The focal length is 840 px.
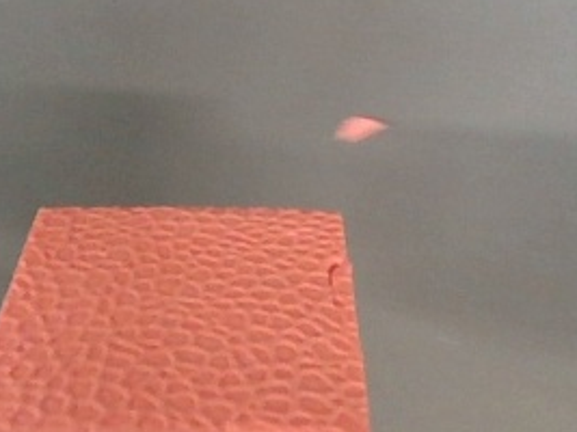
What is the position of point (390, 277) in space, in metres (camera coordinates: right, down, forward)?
(0.034, 0.020, 0.292)

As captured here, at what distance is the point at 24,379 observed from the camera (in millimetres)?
126

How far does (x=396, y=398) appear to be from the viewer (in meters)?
0.313

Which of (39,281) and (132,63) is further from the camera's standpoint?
(132,63)

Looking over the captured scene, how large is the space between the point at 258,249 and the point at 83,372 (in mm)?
43

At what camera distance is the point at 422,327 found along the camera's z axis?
0.299 meters

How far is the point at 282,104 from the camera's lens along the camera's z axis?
270 millimetres

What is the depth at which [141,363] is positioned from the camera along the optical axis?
0.424ft

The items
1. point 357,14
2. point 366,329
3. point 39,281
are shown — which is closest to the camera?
point 39,281

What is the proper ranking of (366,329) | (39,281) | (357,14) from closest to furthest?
(39,281) → (357,14) → (366,329)

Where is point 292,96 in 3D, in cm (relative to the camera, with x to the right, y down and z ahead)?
(0.1, -3.9, 26.8)

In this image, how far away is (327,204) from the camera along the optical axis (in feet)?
0.929

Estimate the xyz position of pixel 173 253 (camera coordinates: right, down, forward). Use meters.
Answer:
(-0.021, 0.007, 0.155)

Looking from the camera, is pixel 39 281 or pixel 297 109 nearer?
pixel 39 281

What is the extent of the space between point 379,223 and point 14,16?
0.140 meters

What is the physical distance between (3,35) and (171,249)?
15.3 centimetres

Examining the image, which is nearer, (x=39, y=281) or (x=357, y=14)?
(x=39, y=281)

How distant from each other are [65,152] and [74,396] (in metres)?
0.178

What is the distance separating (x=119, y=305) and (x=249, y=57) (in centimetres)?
14.0

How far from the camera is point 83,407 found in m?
0.122

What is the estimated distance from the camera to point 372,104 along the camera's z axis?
0.266m

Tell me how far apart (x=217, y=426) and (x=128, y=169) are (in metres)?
0.180

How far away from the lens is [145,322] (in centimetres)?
13.8
